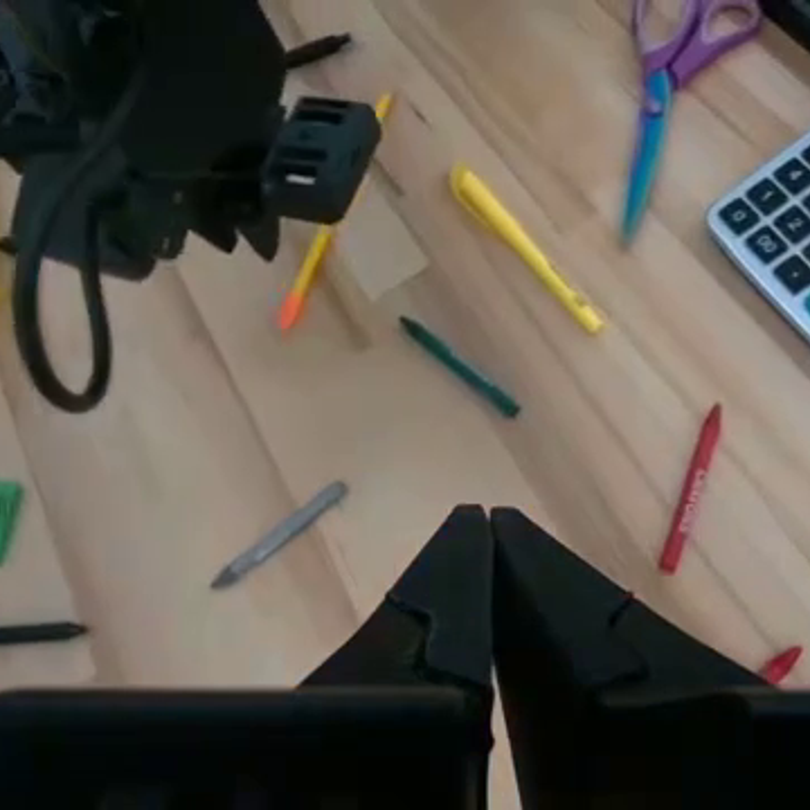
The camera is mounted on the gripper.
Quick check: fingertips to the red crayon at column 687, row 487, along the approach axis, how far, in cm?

22.2 centimetres

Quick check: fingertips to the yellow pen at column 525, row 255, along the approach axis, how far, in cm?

32.0 centimetres

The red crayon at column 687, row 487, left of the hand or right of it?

right

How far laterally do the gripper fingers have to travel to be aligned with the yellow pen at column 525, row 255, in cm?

right by 4.6 centimetres

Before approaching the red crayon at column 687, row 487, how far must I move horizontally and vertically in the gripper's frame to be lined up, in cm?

right by 11.7 centimetres, down by 10.3 centimetres

